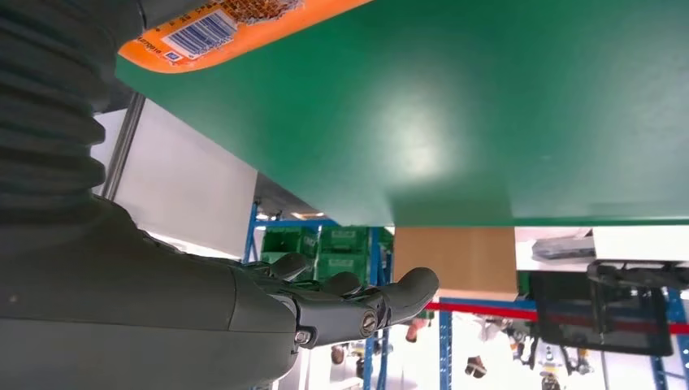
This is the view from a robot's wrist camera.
Query: Tell me the distance from the camera to the spot at 442,228. Use centimetres.
Result: 63.1 cm
